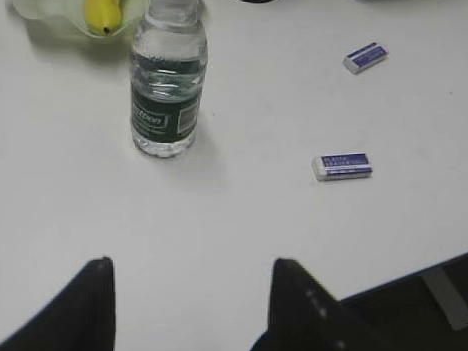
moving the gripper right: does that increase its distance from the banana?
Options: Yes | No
Yes
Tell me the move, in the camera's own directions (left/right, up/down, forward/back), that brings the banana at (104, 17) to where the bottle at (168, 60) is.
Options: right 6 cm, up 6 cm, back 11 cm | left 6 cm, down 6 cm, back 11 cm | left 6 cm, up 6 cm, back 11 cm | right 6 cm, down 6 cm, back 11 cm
right 6 cm, down 6 cm, back 11 cm
